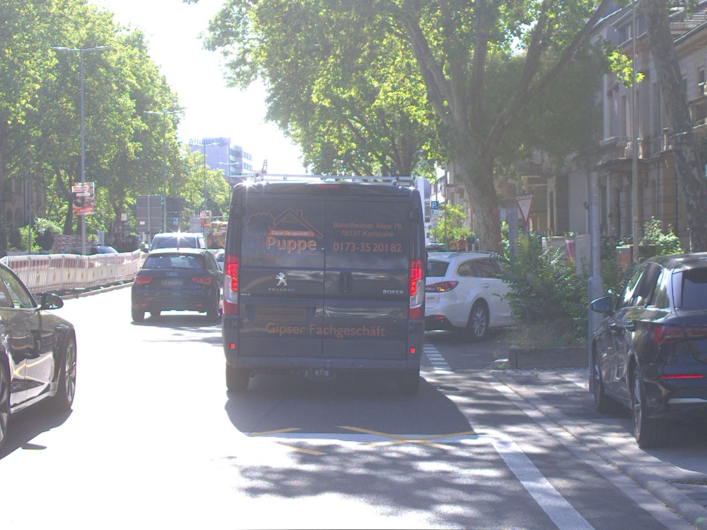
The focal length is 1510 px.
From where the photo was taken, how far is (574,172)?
3888cm

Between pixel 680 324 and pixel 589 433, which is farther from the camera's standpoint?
pixel 589 433

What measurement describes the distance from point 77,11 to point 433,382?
63667 millimetres

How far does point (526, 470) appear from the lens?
34.2 feet

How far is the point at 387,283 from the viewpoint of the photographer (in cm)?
1463

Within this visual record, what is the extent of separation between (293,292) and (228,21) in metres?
61.6

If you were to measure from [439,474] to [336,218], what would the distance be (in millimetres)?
4947

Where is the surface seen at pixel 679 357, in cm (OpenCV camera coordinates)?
(232, 65, 1078)

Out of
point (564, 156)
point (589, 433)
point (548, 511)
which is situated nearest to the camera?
point (548, 511)

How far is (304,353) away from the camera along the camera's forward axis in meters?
14.7

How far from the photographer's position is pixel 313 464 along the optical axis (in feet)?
34.6

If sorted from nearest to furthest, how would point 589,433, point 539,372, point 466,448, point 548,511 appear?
point 548,511
point 466,448
point 589,433
point 539,372

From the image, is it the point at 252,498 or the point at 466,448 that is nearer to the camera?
the point at 252,498

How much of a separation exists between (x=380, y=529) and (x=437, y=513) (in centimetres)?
50

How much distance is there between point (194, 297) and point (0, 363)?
18.1 meters

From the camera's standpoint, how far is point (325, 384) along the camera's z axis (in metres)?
14.6

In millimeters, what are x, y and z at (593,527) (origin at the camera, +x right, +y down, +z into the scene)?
(1308, 1419, 8247)

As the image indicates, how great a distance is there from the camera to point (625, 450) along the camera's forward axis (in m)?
11.4

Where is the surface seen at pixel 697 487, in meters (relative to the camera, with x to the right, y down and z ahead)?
(2.15, 1.38, 9.46)

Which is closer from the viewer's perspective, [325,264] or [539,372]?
[325,264]

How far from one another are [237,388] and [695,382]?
597cm

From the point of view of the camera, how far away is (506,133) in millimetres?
39117

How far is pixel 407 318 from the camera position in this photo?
14.6 m
